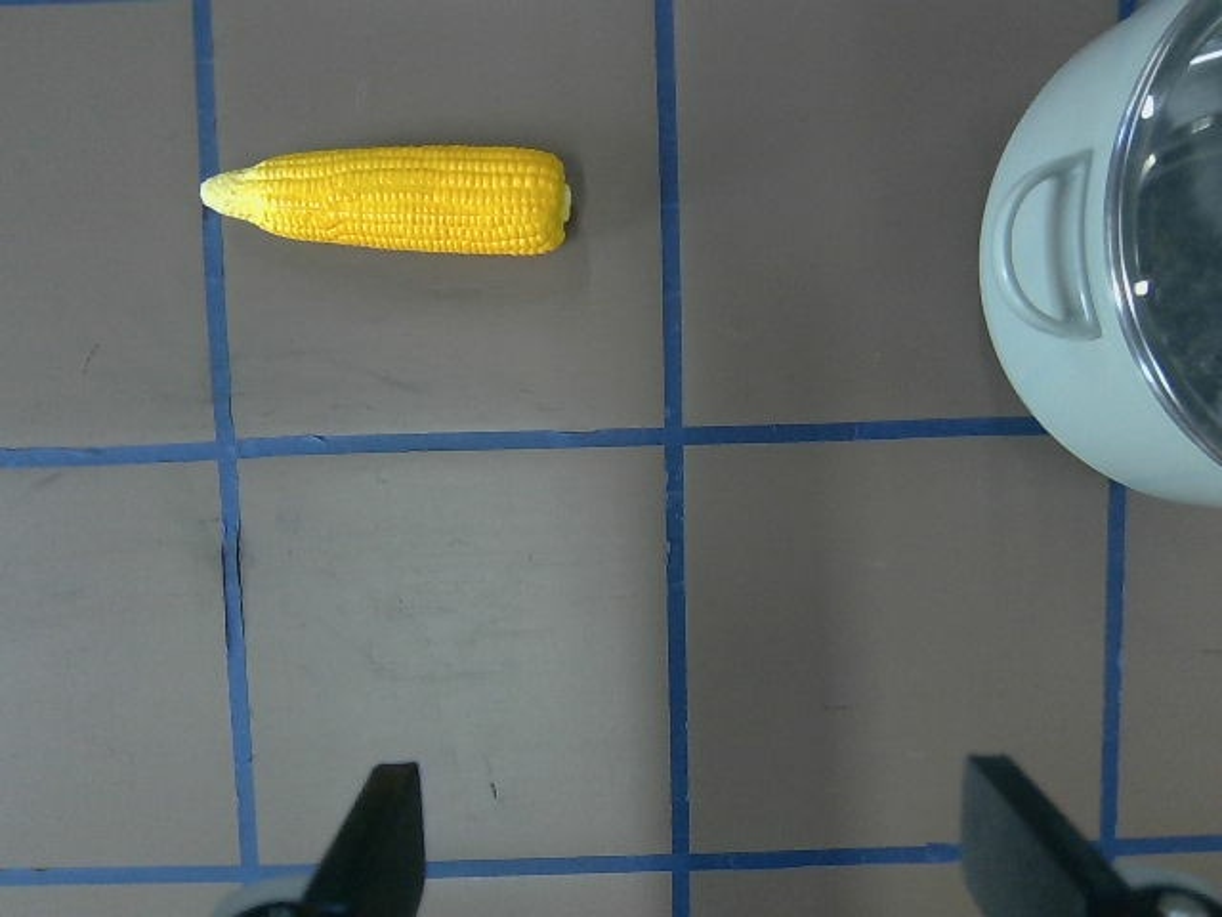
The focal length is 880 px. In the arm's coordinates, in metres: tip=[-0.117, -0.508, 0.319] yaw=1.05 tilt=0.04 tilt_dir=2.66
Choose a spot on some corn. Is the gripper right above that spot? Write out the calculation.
Corn: pixel (405, 199)
Going straight down, the gripper lands at: (640, 530)
Gap right in the picture: about -0.111 m
Gap up in the picture: about 0.167 m
Picture right, in the arm's axes = (cos(yaw), sin(yaw)) = (cos(1.05), sin(1.05)) = (0.498, 0.867)
Picture up, in the arm's axes = (-sin(yaw), cos(yaw)) = (-0.867, 0.498)
Move = gap right * picture right + gap up * picture up = -0.111 * (0.498, 0.867) + 0.167 * (-0.867, 0.498) = (-0.200, -0.013) m
New position = tip + move = (-0.117, -0.508) + (-0.200, -0.013) = (-0.317, -0.521) m
Length of the move = sqrt((-0.200)^2 + (-0.013)^2) = 0.200 m
Lined up (within 0.02 m)? 0.200 >= 0.02, so no
